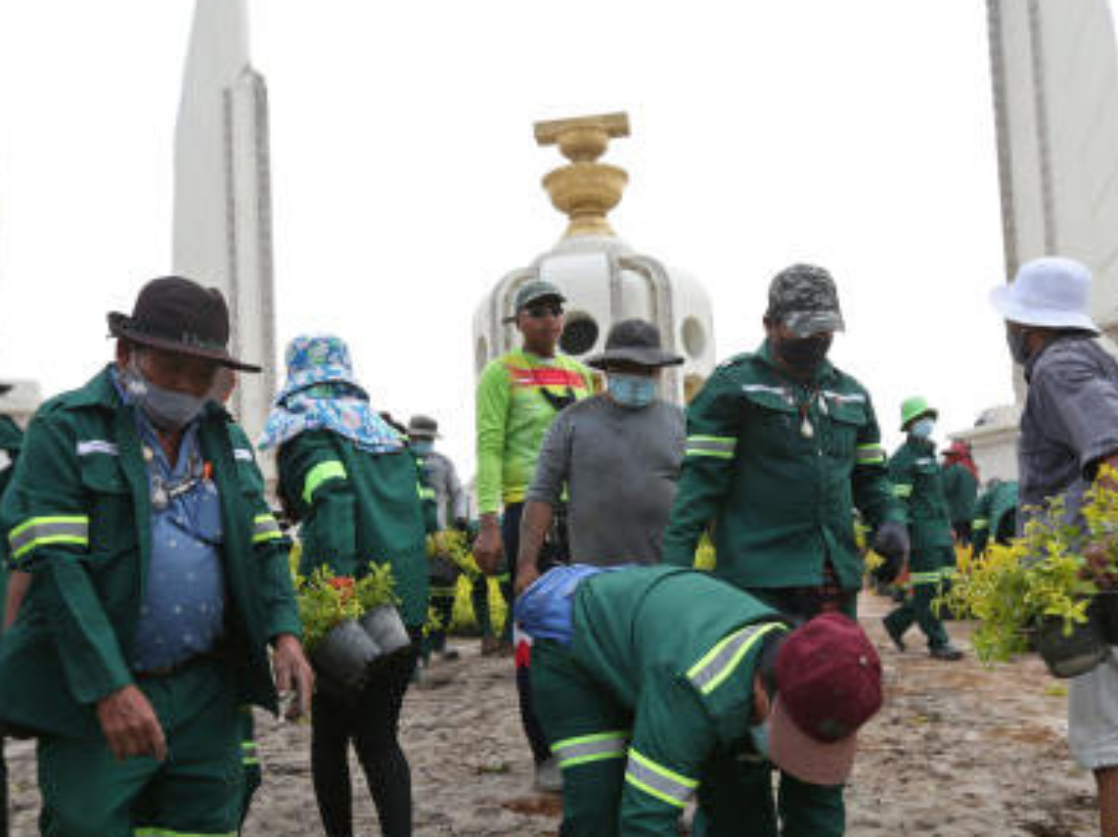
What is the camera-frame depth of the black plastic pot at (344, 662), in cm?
392.4
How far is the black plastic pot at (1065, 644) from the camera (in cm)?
329.1
